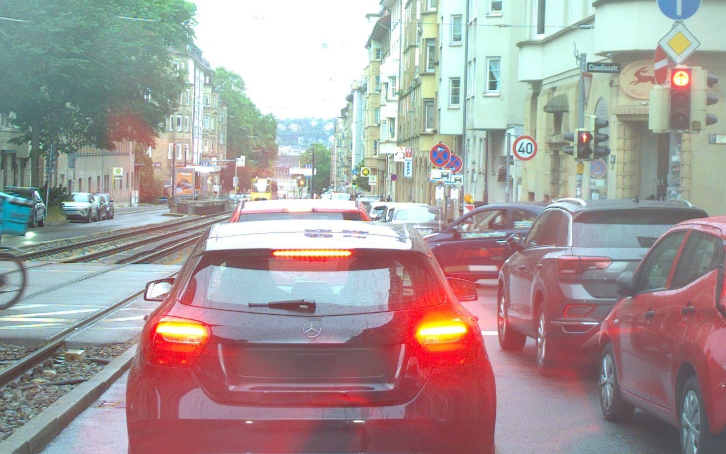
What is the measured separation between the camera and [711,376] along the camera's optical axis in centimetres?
921

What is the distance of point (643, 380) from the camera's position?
1105cm

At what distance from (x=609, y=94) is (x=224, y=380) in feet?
105

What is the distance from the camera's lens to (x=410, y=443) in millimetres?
7534

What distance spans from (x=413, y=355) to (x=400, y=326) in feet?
0.53

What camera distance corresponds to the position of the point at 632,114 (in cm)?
3562

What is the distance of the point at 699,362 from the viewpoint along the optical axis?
943 centimetres

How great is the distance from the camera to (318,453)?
24.7 ft

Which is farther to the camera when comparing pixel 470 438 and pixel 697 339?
pixel 697 339

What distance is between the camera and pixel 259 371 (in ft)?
24.9

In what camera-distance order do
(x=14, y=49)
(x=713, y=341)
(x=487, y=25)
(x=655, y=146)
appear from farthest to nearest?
1. (x=487, y=25)
2. (x=14, y=49)
3. (x=655, y=146)
4. (x=713, y=341)

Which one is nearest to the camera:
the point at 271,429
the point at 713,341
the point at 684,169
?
the point at 271,429

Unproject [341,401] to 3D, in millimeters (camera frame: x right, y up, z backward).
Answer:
(-96, -784, -7553)

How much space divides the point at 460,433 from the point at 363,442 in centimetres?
45

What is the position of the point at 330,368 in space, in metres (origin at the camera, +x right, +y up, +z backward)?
(-0.15, -0.64, -7.56)

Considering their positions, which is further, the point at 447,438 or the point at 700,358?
the point at 700,358

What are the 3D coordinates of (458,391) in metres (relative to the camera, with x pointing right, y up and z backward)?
(0.44, -0.74, -7.60)

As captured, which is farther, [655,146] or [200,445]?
[655,146]

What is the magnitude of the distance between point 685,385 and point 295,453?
10.1ft

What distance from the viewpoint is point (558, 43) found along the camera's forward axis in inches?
1883

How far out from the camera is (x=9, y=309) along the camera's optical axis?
69.3 ft

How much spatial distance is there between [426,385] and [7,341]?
10.1m

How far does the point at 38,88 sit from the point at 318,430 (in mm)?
57432
